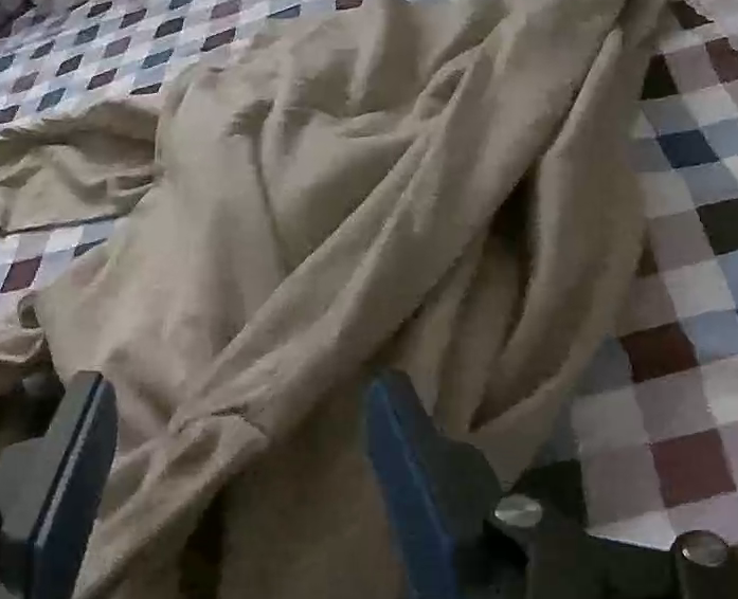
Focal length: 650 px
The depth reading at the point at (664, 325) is 22.3 cm.
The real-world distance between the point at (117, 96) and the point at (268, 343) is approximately 32.8 cm.
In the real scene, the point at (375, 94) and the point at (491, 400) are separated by 18.6 cm, point to point.
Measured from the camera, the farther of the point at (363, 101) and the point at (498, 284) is the point at (363, 101).
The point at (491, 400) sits 18.5 cm from the camera.
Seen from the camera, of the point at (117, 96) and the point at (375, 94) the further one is the point at (117, 96).
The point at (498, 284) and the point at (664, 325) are 7.3 cm apart.
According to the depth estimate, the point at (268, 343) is 16.7 cm from the camera.
